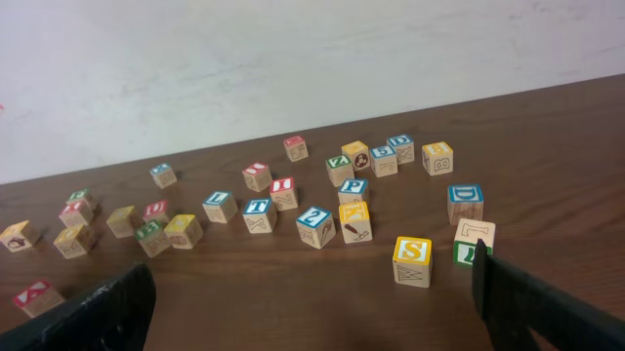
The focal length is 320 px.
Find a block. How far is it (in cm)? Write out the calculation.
Location: (413, 248)
Edges: (410, 285), (414, 238)
Size in pixels = sqrt((414 - 410)^2 + (285 - 238)^2) = 47 px
Physical size: about 4.1 cm
Depth = focal length * physical size / size in pixels = 320 * 4.1 / 47 = 27.9 cm
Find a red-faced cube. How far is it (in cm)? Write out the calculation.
Location: (283, 193)
Edges: (280, 179), (286, 209)
Size in pixels = sqrt((286 - 280)^2 + (209 - 179)^2) = 31 px
Physical size: about 3.9 cm
Depth = focal length * physical size / size in pixels = 320 * 3.9 / 31 = 40.3 cm
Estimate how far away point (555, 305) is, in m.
0.066
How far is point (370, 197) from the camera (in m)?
0.398
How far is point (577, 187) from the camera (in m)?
0.335
